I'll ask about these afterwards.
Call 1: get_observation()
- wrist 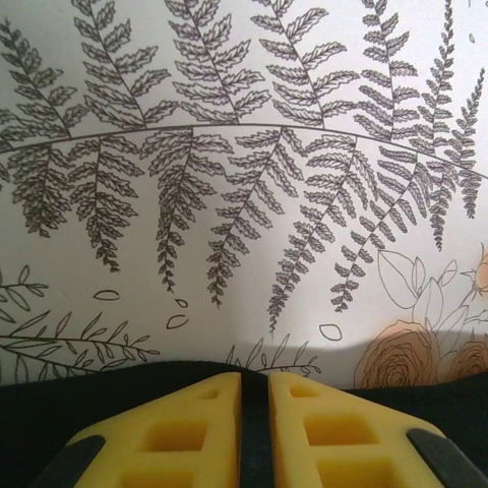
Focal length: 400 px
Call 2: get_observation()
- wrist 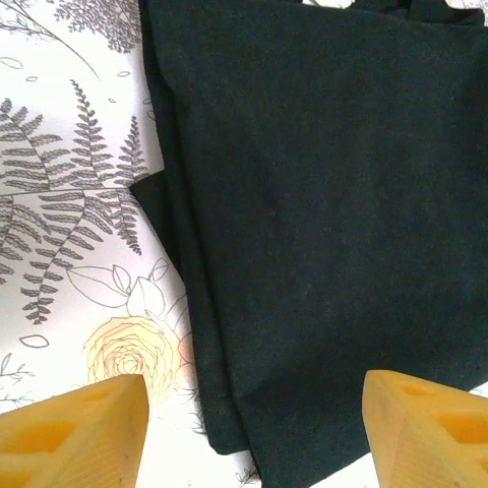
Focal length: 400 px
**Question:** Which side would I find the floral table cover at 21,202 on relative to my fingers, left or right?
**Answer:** left

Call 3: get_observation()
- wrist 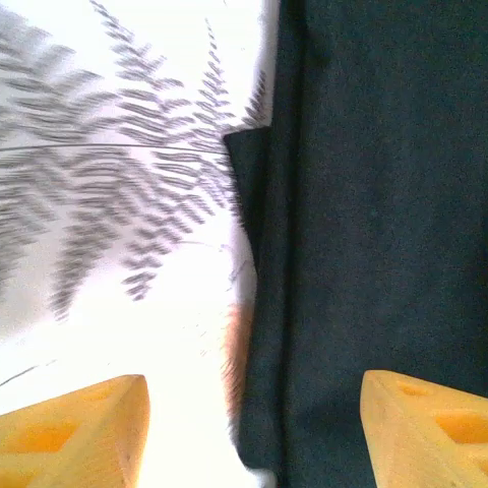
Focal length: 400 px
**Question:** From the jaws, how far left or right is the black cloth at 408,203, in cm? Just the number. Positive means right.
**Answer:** +6.3

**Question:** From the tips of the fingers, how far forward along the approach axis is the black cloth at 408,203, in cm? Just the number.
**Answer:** 8.3

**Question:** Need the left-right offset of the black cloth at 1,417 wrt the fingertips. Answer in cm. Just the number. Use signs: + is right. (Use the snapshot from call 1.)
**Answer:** -4.5

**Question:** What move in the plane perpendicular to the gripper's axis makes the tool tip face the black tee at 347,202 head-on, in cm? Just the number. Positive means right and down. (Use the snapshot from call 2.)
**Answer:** [+4.9, -0.1]

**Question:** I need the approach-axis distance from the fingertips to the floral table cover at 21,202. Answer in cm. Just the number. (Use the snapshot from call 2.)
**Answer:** 7.1

